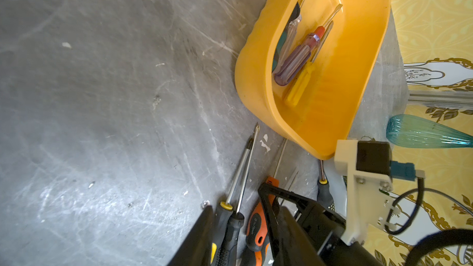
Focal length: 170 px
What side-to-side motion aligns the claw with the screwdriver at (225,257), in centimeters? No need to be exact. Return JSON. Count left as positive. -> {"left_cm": 2}
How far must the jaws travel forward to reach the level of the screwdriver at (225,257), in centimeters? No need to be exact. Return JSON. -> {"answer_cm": 4}
